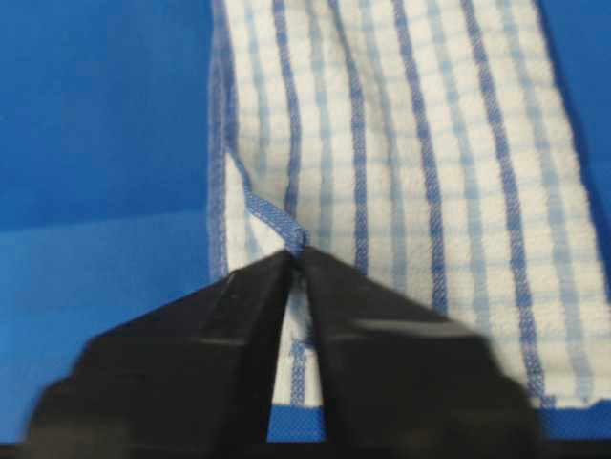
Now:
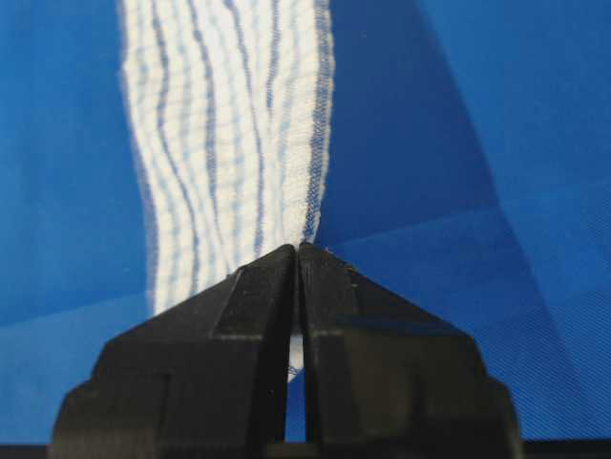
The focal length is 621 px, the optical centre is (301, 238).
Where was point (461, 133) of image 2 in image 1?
out of view
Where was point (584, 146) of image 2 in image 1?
out of view
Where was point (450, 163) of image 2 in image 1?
out of view
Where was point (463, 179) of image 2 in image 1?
out of view
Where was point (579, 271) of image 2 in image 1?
out of view
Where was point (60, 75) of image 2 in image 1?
out of view
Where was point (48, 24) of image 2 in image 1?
out of view
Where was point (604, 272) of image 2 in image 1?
out of view
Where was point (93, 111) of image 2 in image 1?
out of view
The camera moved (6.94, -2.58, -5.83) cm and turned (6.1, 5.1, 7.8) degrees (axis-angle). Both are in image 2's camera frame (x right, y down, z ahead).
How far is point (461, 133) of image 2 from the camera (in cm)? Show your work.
Match in image 1: out of view, so can't triangulate
Estimated depth ≈ 29.3 cm
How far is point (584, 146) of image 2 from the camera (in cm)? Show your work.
Match in image 1: out of view, so can't triangulate
Estimated depth ≈ 27.8 cm
